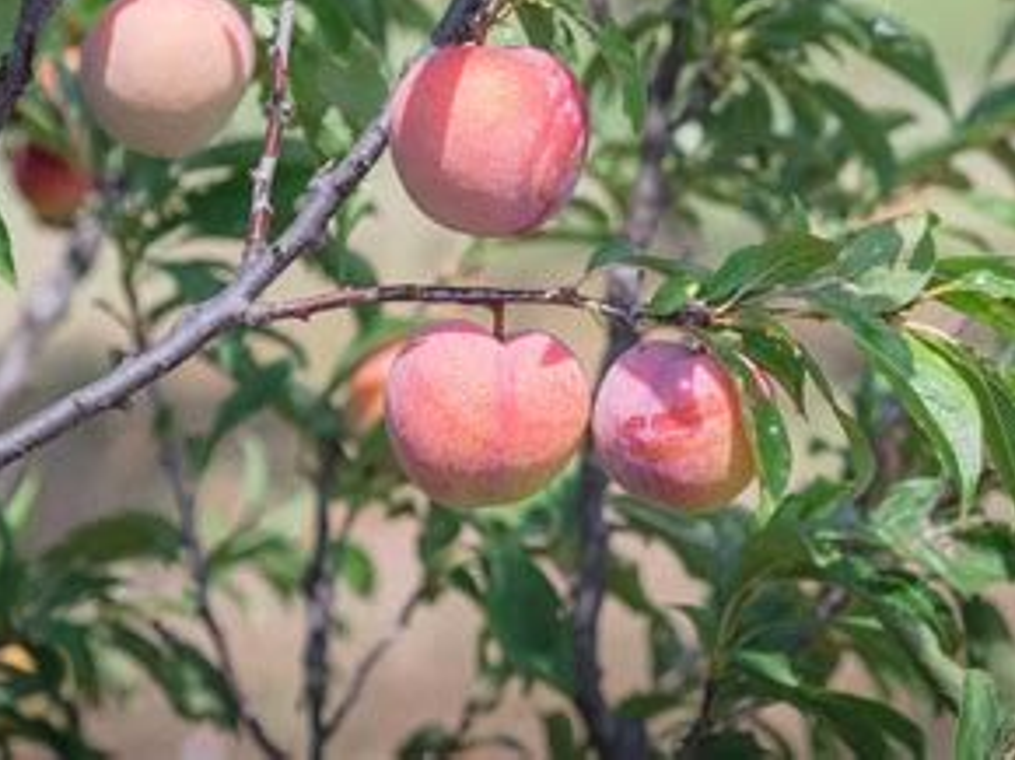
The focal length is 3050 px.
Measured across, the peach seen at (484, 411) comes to 0.06 m.
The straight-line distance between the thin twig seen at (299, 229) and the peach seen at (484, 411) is 0.08 m.
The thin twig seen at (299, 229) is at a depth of 0.88 m.
